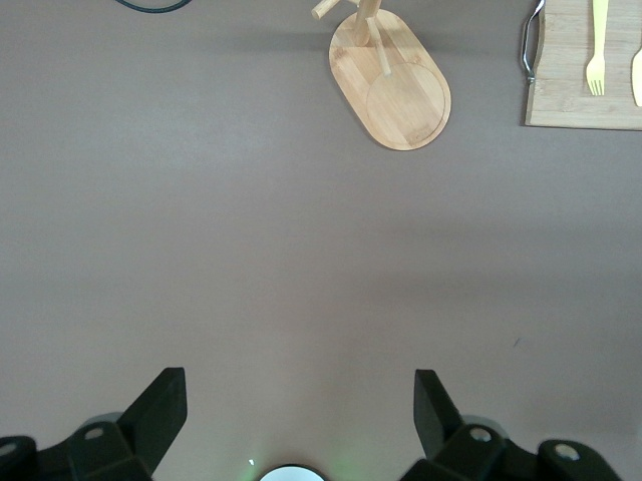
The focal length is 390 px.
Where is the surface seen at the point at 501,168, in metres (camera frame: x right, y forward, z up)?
(0.281, 0.615, 0.121)

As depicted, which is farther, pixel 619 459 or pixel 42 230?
pixel 619 459

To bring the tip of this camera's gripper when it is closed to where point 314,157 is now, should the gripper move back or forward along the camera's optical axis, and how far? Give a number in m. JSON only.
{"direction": "forward", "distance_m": 0.449}

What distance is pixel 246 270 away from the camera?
64.6cm

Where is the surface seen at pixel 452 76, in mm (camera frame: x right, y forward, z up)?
(197, 590, 257)

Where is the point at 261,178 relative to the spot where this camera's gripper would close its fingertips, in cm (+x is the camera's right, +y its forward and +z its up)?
(-9.0, 45.5, 16.7)

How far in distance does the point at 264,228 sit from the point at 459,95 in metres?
0.370

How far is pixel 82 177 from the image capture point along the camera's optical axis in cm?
62.0

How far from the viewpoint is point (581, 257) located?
2.101 feet

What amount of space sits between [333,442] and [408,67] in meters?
0.648

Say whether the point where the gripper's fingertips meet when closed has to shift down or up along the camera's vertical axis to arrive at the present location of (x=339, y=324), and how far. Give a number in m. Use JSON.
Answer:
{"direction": "down", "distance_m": 0.073}

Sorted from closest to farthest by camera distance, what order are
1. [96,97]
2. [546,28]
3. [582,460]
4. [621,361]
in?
[582,460]
[546,28]
[96,97]
[621,361]

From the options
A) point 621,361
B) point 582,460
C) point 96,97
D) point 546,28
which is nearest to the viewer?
point 582,460

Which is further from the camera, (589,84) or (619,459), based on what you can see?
(619,459)

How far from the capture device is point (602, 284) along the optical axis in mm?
649

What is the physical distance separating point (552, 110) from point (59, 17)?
0.754m

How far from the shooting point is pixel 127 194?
62.5 centimetres

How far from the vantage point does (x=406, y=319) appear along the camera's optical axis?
661 mm

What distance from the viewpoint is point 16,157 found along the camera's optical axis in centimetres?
61.5

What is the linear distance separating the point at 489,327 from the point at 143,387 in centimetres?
61.4

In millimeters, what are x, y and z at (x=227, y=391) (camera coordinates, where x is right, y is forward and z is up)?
(-172, 687, -260)

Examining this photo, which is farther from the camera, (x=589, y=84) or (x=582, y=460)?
(x=589, y=84)

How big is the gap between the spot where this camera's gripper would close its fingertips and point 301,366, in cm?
53.5

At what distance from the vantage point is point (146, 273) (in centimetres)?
64.8

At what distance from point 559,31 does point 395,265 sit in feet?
1.378

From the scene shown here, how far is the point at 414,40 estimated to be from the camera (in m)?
0.572

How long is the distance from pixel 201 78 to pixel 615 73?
0.621 meters
